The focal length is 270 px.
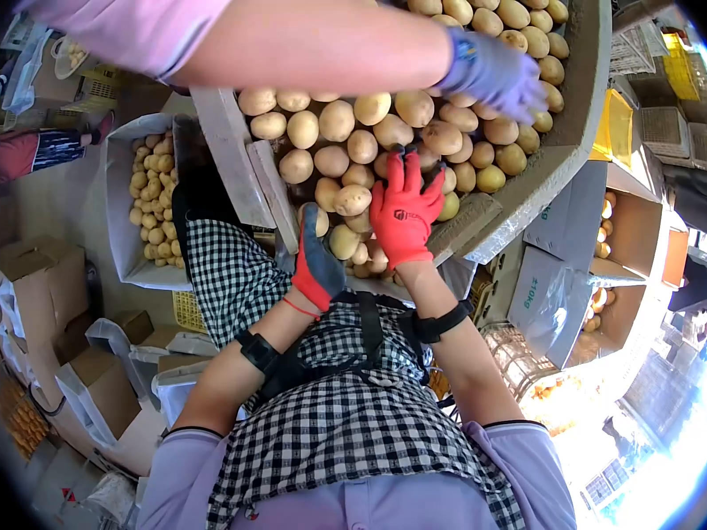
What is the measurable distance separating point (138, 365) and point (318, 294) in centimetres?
141.8

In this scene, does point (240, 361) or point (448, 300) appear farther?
point (448, 300)

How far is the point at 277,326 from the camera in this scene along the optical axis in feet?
1.13

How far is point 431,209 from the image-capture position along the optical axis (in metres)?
0.37

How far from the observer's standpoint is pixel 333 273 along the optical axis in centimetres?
39.7

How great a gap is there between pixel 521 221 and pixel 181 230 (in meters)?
0.58

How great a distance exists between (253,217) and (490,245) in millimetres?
328

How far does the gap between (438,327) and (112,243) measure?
86.9cm

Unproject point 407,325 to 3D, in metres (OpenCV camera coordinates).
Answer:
(0.081, 0.091, 0.395)

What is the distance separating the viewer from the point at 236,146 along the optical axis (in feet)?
0.89

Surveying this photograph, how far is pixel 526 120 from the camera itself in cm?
23.4

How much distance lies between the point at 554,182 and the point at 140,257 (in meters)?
1.08

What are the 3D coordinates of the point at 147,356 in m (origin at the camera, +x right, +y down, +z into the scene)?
(-1.065, 0.491, 1.049)

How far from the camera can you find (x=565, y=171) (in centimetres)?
29.7

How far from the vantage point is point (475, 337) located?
32.6cm

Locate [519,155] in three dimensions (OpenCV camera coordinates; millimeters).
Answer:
(261, -168, 341)

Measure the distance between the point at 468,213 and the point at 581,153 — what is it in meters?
0.23

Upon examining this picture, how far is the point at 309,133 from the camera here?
13.29 inches

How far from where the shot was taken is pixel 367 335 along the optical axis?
16.04 inches

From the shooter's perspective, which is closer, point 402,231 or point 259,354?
point 259,354
